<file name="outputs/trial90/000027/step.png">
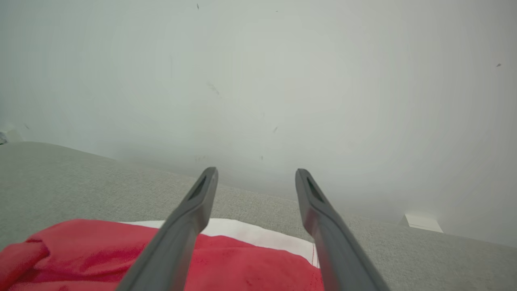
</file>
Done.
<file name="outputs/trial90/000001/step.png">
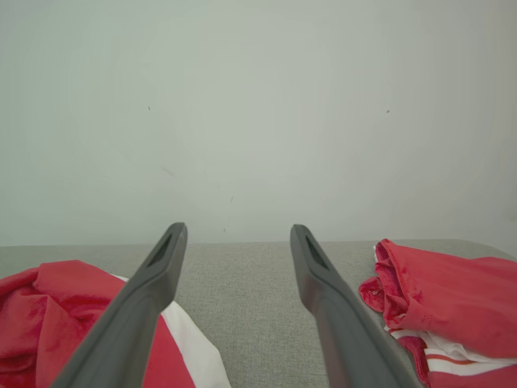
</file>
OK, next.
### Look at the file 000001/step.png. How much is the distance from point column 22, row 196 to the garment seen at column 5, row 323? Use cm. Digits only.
71.2

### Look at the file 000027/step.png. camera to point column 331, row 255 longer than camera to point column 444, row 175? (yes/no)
no

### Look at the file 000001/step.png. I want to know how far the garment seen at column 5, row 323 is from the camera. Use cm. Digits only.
19.8

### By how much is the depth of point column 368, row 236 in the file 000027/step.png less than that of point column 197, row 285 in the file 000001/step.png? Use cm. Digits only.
6.2

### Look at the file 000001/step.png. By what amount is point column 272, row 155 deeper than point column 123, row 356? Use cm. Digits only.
58.4

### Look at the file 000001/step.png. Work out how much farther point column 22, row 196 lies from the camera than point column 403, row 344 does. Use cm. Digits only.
47.6

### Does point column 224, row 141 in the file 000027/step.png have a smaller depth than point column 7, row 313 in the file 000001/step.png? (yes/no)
no

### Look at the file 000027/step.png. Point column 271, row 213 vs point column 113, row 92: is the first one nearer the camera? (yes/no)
yes

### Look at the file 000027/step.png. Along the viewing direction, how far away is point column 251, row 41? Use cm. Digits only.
38.5

